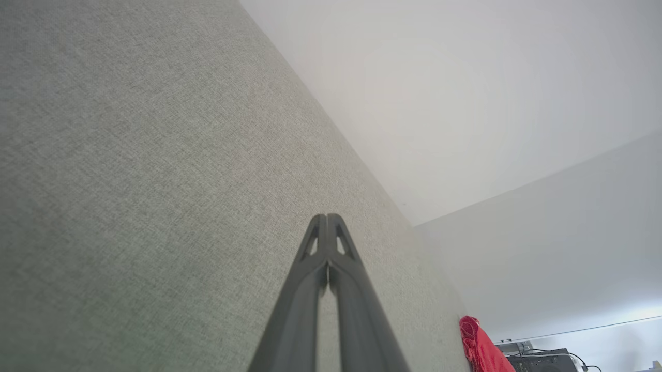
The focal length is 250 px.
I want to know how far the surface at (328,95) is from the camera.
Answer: approximately 64.6 cm
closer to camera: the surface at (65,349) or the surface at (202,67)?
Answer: the surface at (65,349)
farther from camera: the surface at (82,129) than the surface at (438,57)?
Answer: no
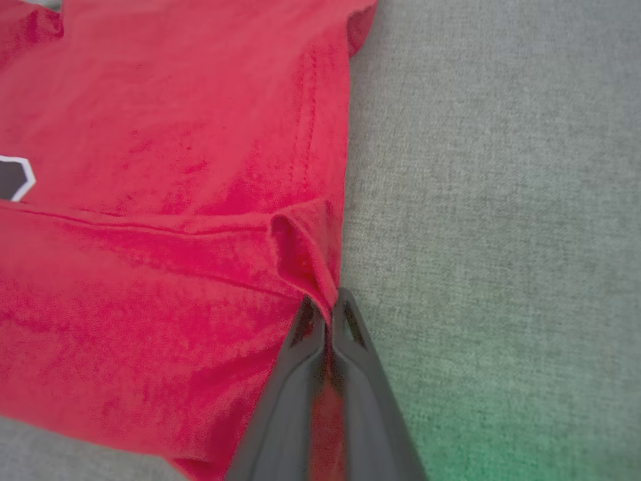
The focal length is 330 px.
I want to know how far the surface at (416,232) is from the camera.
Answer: approximately 11.3 cm
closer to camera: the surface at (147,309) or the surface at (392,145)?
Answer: the surface at (147,309)
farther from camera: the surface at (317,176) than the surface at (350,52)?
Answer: no
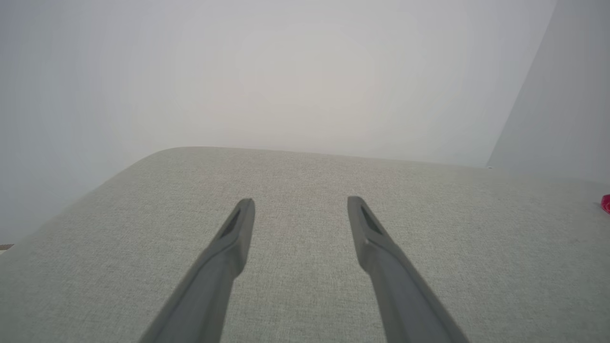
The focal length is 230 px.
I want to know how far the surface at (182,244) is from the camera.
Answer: approximately 27.8 cm
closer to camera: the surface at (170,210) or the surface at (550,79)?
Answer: the surface at (170,210)
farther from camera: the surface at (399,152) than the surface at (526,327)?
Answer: yes
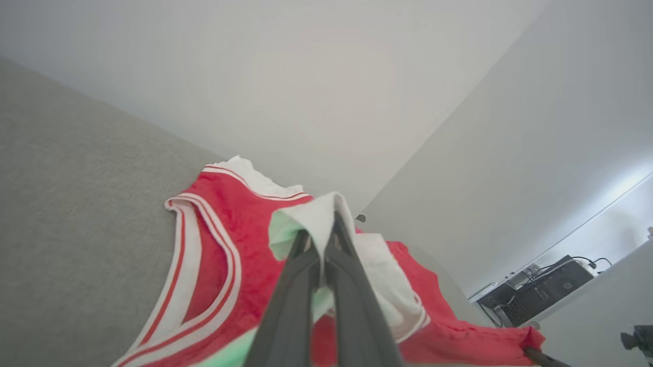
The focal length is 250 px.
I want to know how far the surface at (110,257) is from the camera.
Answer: approximately 18.8 cm
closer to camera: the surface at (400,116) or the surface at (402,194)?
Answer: the surface at (400,116)
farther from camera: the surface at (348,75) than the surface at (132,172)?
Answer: yes
